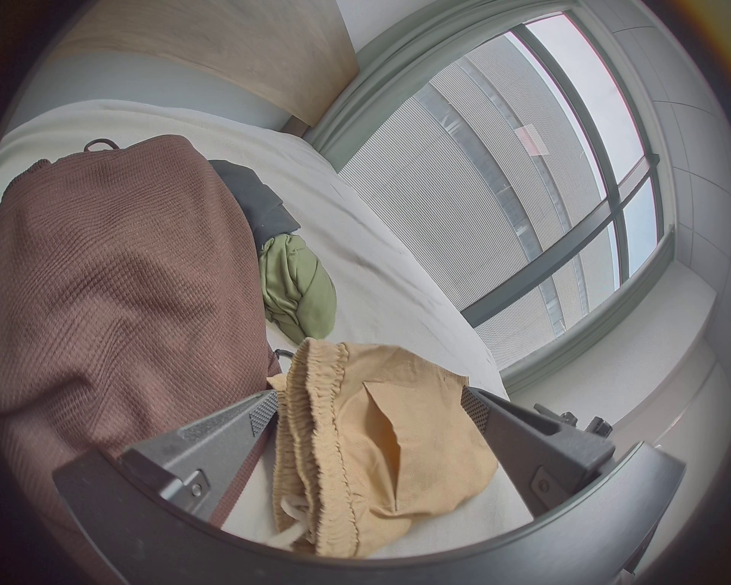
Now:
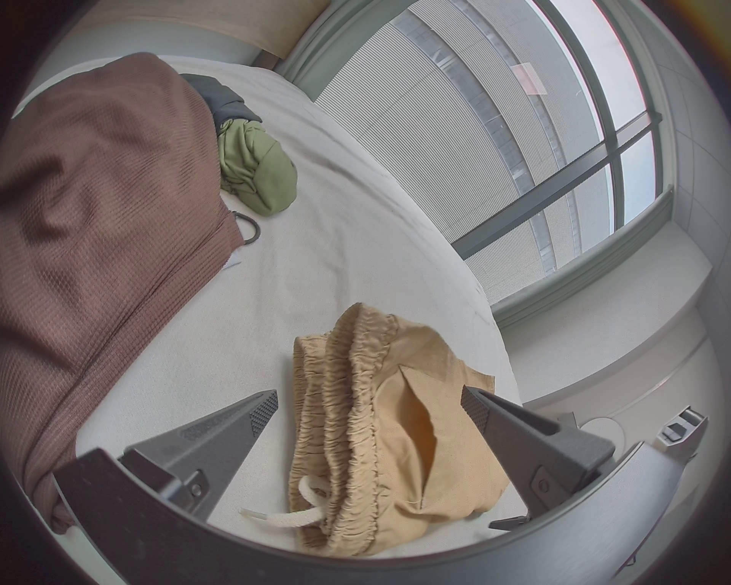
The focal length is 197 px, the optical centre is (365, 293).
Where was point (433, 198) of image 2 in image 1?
[445, 268]
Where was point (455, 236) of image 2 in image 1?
[465, 303]
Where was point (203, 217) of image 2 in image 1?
[258, 385]
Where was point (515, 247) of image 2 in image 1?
[524, 312]
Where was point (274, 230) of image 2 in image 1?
hidden
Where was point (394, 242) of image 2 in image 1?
[416, 339]
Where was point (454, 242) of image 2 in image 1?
[463, 310]
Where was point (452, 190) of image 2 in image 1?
[464, 261]
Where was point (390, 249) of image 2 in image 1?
[413, 350]
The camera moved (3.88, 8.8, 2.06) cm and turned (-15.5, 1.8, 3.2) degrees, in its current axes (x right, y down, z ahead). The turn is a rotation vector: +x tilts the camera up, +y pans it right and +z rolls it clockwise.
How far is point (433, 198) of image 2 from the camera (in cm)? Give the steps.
In image 1: (445, 268)
Lens distortion: too large to triangulate
Depth ≈ 118.1 cm
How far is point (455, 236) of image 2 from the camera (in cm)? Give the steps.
In image 1: (465, 303)
Lens distortion: small
With the camera's turn undone = (465, 303) rotated by (15.5, -1.8, -3.2) degrees = (459, 244)
Disparity in y = 244 − 236 = 8 px, too small to triangulate
Depth ≈ 139.1 cm
